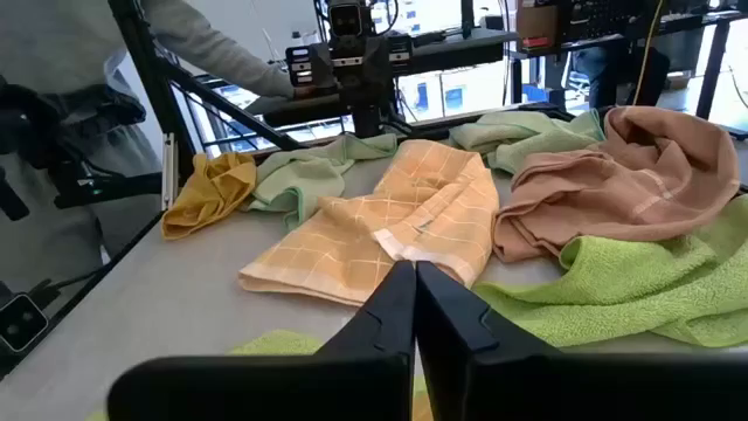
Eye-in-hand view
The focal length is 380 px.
**Question:** To aim the TCP right at the pale green towel at column 666, row 287, is that up or down in the image?
**Answer:** down

**Question:** Horizontal alignment with the pale green towel at column 666, row 287 requires moving which way, left or right?
**Answer:** right

**Question:** Looking down the gripper's axis, how far ahead of the tips is the pink towel at column 637, row 188?
**Answer:** about 27.8 cm

